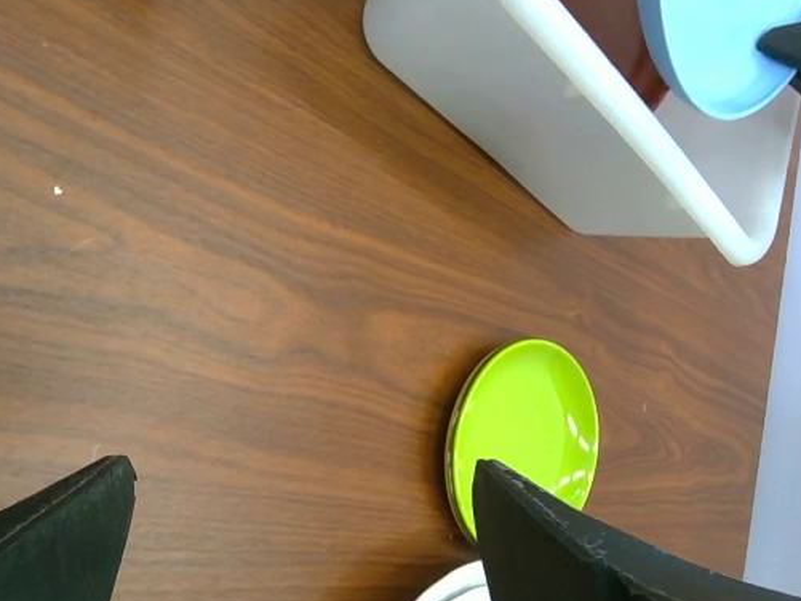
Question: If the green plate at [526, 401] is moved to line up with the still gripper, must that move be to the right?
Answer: No

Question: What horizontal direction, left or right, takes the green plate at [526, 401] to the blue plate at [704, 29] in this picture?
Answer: Right

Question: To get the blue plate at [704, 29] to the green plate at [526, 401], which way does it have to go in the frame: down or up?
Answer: Down

